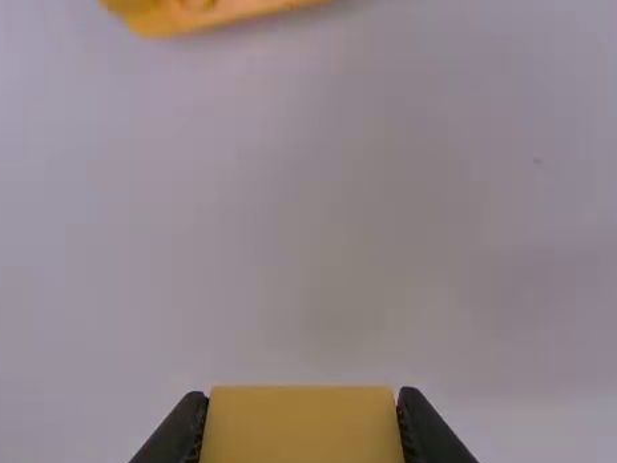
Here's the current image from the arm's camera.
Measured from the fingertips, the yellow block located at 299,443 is 14 mm away.
